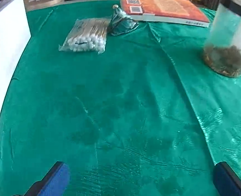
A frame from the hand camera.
**Question:** What's the camera depth reading for the orange book at (x=165, y=7)?
**Answer:** Around 35.8 cm.

**Question:** Find the depth of the small teal pouch at (x=123, y=20).
**Answer:** The small teal pouch at (x=123, y=20) sits about 27.7 cm away.

**Question:** Depth reading at the surface at (x=12, y=187)?
**Answer:** Depth: 12.3 cm.

**Question:** what is distance of the surface at (x=154, y=29) to the camera
**Answer:** Approximately 31.8 cm.

**Question:** the surface at (x=178, y=175) or the surface at (x=99, y=87) nearer to camera
**Answer:** The surface at (x=178, y=175) is closest.

